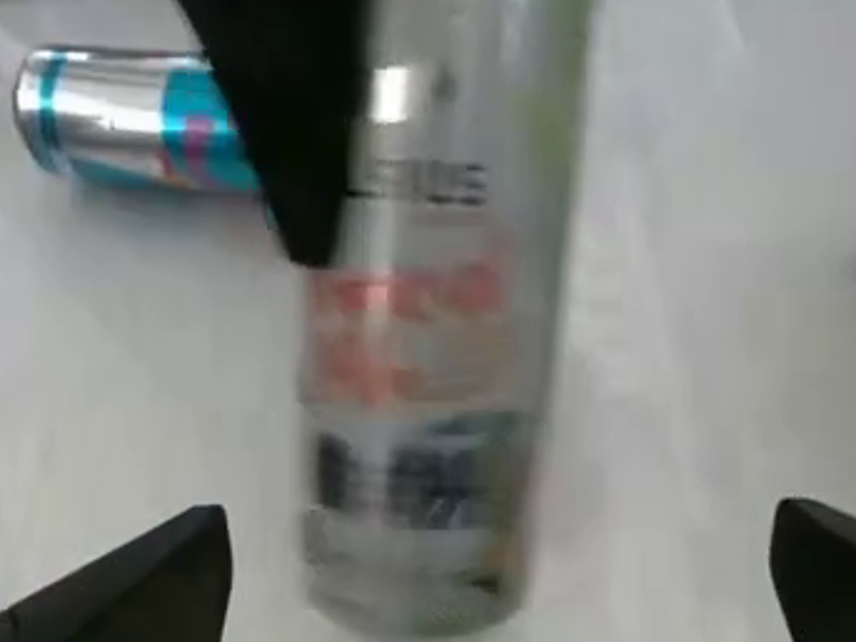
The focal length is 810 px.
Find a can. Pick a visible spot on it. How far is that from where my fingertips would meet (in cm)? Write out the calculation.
Where the fingertips would meet: pixel (500, 554), depth ~ 10.9 cm
Can: pixel (123, 121), depth ~ 30.3 cm
Ahead = object depth - fingertip depth = 30.3 - 10.9 = 19.4 cm
Right of the fingertips ~ -12.4 cm
Down from the fingertips ~ -13.0 cm
Total distance = sqrt(ahead**2 + right**2 + down**2) = sqrt(19.4**2 + (-12.4)**2 + (-13.0)**2) = 26.4 cm
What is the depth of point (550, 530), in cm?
26.9
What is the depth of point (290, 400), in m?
0.299
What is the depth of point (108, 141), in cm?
30.8
